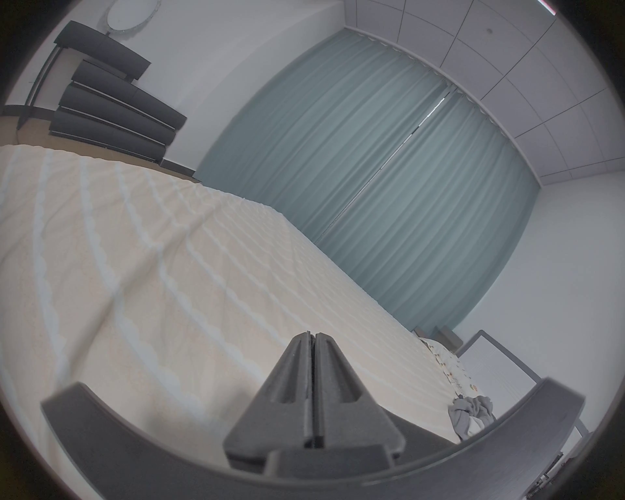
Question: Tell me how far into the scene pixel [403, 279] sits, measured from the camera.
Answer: Approximately 1.40 m.

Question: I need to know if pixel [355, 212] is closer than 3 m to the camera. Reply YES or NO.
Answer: YES.

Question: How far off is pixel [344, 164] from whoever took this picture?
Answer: Approximately 1.38 m.

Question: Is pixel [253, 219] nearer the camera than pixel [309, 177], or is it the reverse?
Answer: Pixel [253, 219].

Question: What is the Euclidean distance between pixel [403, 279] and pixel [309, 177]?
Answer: Approximately 1.25 m.

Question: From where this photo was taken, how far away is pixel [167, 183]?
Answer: Approximately 0.31 m.

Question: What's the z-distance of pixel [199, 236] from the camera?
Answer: Approximately 0.29 m.

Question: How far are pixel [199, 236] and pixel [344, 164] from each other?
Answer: Approximately 1.40 m.

